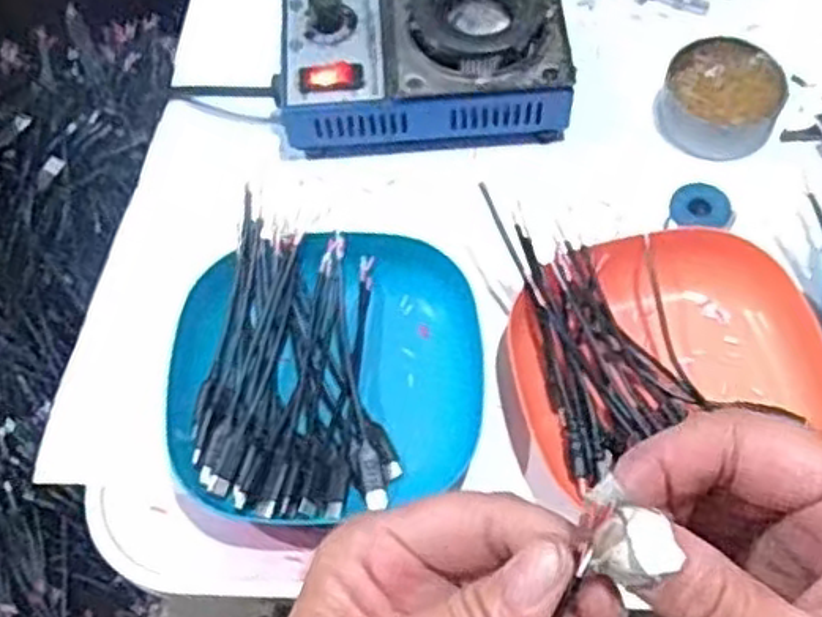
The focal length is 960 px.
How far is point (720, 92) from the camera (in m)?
0.510
